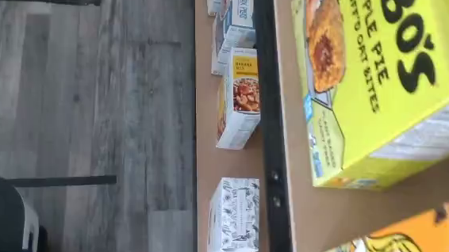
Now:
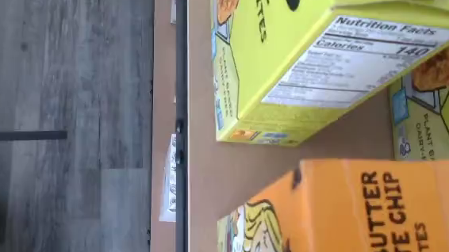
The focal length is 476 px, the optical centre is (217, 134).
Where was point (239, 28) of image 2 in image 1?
[345, 99]
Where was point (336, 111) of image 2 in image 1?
[425, 163]
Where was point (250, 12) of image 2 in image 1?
[358, 87]
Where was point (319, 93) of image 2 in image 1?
[419, 150]
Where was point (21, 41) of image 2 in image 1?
[73, 93]
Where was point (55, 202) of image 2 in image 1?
[105, 244]
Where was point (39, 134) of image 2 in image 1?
[90, 179]
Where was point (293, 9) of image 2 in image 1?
[410, 92]
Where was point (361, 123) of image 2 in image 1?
[432, 170]
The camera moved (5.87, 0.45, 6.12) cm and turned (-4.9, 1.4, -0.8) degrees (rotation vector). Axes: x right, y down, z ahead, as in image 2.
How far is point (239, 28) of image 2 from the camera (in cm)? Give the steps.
Match in image 1: (345, 99)
Lens distortion: small
Corrected for the turn = (345, 99) rotated by (4.9, -1.4, 0.8) degrees = (335, 60)
Parallax in x = 335 - 239 = 96 px
Pixels from centre = 335 - 217 = 118 px
Depth = (focal length * move right - pixels from centre * move ahead) / parallax = (476 * 5.87 - 118 * 6.12) / 96 = (2794.12 - 722.16) / 96 = 2071.96 / 96 = 21.6 cm
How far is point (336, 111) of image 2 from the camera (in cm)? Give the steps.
Match in image 1: (425, 163)
Lens distortion: small
Corrected for the turn = (425, 163) rotated by (4.9, -1.4, 0.8) degrees = (411, 125)
Parallax in x = 411 - 336 = 75 px
Pixels from centre = 411 - 217 = 194 px
Depth = (focal length * move right - pixels from centre * move ahead) / parallax = (476 * 5.87 - 194 * 6.12) / 75 = (2794.12 - 1187.28) / 75 = 1606.84 / 75 = 21.4 cm
